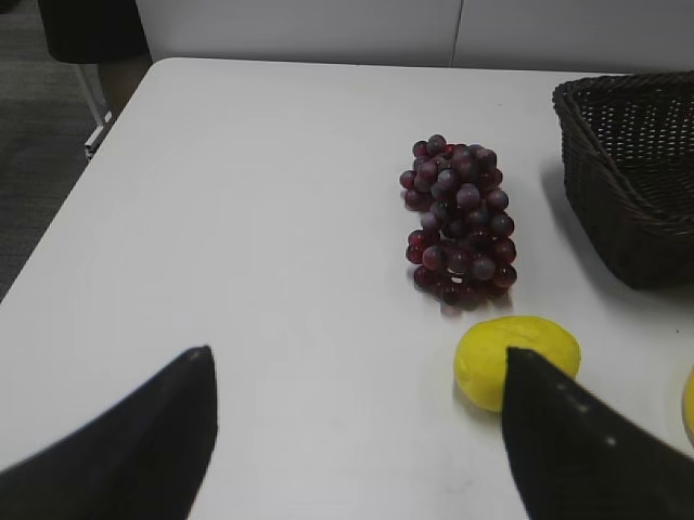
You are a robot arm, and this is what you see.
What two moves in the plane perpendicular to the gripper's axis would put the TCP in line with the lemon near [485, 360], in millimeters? right by 76, then down by 100
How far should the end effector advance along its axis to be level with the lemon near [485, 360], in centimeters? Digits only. 16.6
